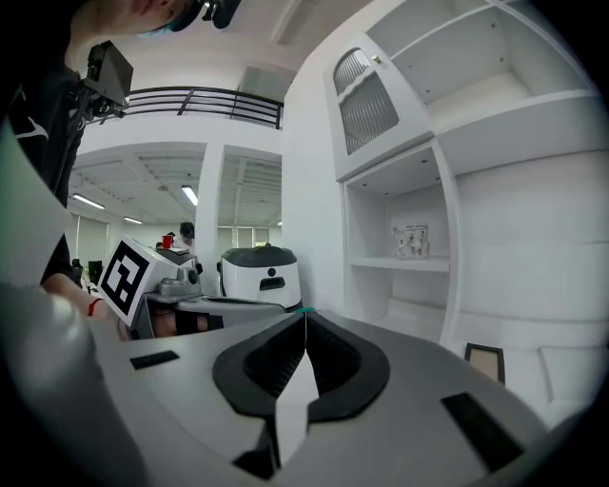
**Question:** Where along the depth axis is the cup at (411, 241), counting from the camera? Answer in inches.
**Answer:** Looking through the camera, the cup at (411, 241) is about 11.5 in away.

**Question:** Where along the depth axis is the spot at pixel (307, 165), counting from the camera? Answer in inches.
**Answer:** Looking through the camera, the spot at pixel (307, 165) is about 44.5 in away.

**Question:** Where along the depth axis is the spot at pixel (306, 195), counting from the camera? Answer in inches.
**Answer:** Looking through the camera, the spot at pixel (306, 195) is about 45.7 in away.

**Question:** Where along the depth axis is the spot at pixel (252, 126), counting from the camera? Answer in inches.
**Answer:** Looking through the camera, the spot at pixel (252, 126) is about 63.1 in away.

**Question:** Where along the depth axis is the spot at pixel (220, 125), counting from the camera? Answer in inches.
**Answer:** Looking through the camera, the spot at pixel (220, 125) is about 55.1 in away.

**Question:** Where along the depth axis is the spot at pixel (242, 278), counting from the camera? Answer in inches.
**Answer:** Looking through the camera, the spot at pixel (242, 278) is about 32.3 in away.

